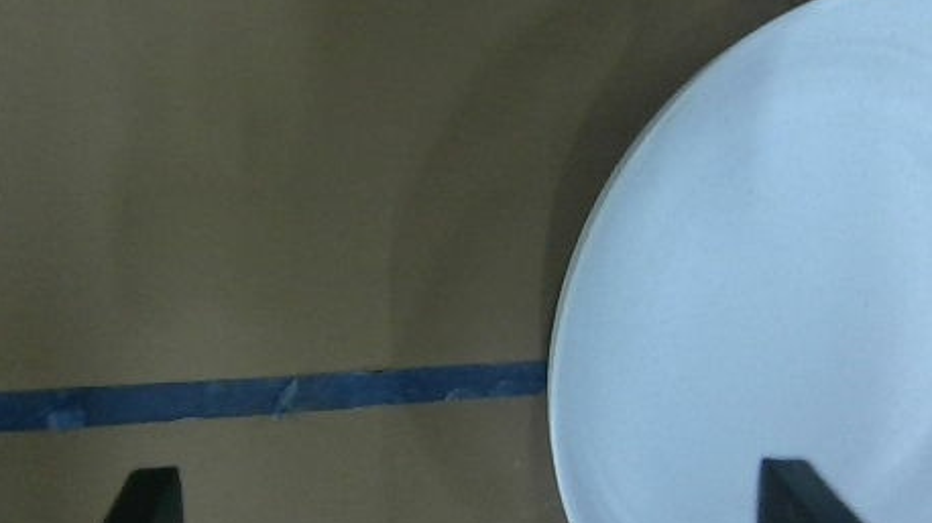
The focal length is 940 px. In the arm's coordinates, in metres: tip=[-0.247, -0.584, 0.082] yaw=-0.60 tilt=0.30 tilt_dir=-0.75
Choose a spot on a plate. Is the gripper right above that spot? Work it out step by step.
Plate: pixel (796, 281)
Going straight down, the gripper lands at: (342, 329)
Gap right in the image ~ 0.136 m
Gap up in the image ~ -0.002 m
Image right, in the arm's axes = (cos(yaw), sin(yaw)) = (cos(-0.60), sin(-0.60)) = (0.825, -0.565)
Image up, in the arm's axes = (-sin(yaw), cos(yaw)) = (0.565, 0.825)
Move = gap right * image right + gap up * image up = 0.136 * (0.825, -0.565) + (-0.002) * (0.565, 0.825) = (0.111, -0.078) m
New position = tip + move = (-0.247, -0.584) + (0.111, -0.078) = (-0.136, -0.662) m
Length of the move = sqrt(0.111**2 + (-0.078)**2) = 0.136 m
Lined up (within 0.02 m)? 0.136 >= 0.02, so no
